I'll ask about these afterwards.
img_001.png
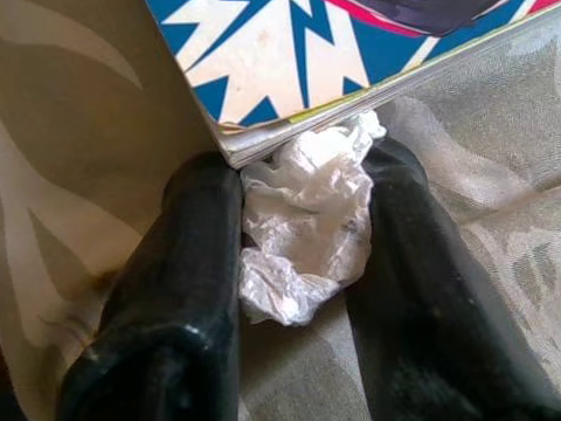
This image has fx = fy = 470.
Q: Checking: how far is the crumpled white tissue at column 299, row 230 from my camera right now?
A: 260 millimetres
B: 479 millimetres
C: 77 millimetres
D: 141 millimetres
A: C
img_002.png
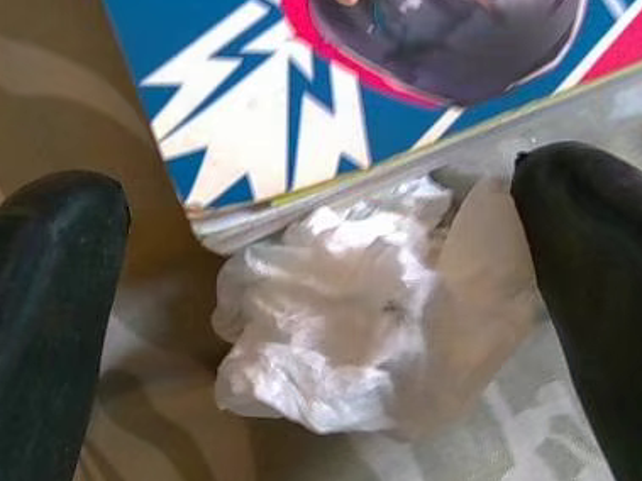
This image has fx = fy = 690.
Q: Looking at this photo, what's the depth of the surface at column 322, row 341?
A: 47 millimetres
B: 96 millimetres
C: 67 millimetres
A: B
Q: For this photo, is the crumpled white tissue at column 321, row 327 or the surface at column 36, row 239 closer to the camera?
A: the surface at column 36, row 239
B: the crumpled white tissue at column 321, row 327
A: A
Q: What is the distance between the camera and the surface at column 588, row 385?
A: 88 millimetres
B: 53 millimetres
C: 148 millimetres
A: A
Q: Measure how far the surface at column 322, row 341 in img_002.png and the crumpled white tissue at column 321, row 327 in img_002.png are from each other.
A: 2 millimetres
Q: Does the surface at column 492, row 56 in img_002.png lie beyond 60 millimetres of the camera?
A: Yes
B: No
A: A
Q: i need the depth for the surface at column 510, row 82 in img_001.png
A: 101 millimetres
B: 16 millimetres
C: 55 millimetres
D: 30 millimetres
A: A
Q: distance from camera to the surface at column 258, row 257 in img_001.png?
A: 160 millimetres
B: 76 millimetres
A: B
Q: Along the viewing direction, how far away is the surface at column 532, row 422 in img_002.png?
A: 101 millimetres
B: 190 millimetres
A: A
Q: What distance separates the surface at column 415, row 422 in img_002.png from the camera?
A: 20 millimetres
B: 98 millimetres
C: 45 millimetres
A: B
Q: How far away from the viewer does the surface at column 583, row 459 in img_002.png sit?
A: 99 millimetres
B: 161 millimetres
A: A
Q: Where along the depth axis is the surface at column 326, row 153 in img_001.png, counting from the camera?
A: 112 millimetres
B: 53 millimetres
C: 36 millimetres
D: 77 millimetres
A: D
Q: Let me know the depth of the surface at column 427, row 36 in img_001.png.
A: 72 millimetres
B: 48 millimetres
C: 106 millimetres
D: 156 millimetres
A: A
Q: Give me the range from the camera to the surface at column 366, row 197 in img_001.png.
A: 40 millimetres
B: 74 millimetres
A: B
